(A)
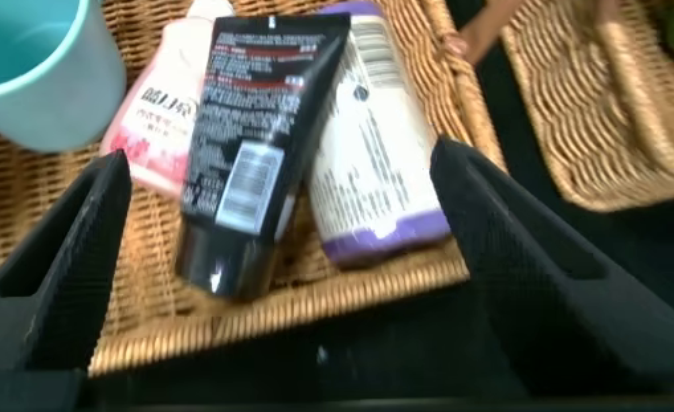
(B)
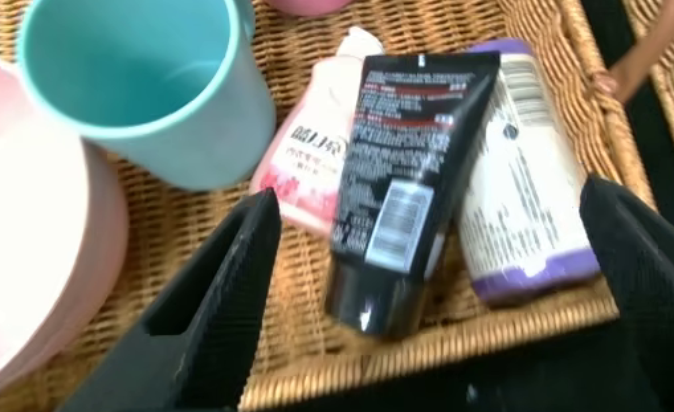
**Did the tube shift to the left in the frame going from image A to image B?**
No.

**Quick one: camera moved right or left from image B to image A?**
Right.

